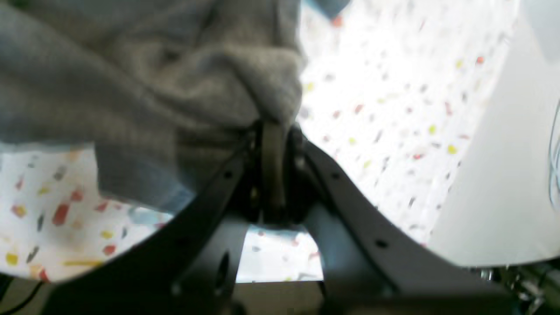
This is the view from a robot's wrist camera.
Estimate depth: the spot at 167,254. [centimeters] Around 5.3 centimeters.
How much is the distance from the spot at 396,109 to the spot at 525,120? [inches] Somewhere around 7.8 inches.
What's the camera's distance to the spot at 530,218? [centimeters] It's 36.7 centimeters away.
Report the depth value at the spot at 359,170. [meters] Somewhere near 0.260 meters.
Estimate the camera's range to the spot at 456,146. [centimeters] It's about 28.2 centimeters away.
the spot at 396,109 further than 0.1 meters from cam Yes.
